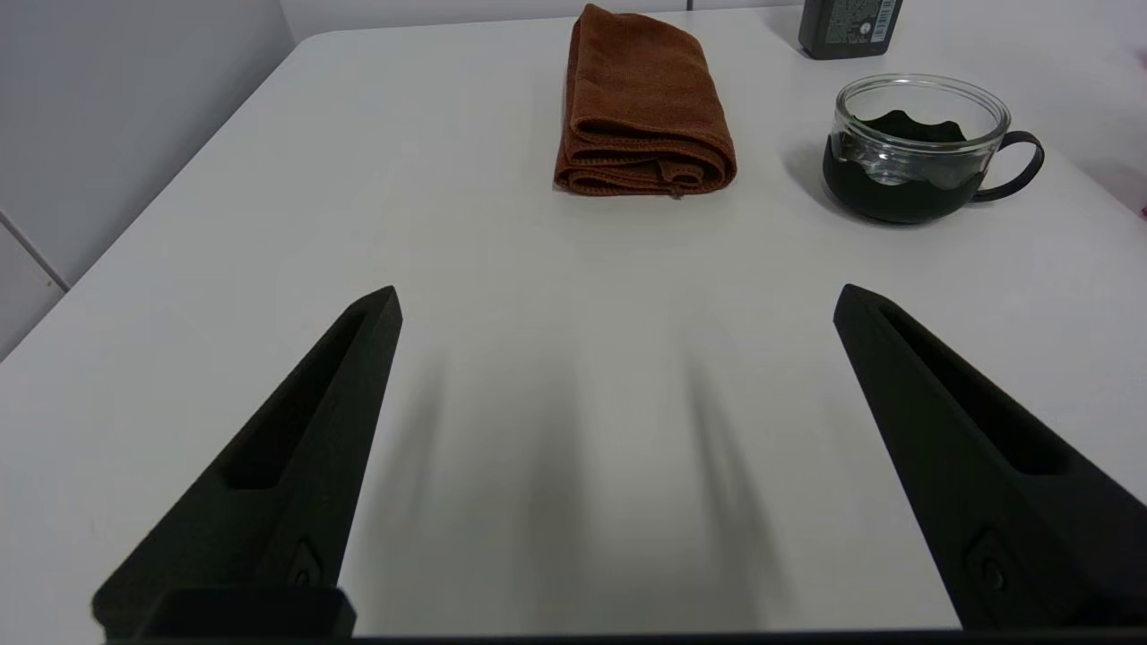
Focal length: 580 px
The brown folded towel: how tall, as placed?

Approx. 45 millimeters

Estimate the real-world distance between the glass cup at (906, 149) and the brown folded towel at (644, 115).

Approx. 135 millimeters

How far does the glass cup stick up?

Approx. 51 millimeters

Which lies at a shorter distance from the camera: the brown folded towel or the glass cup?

The glass cup

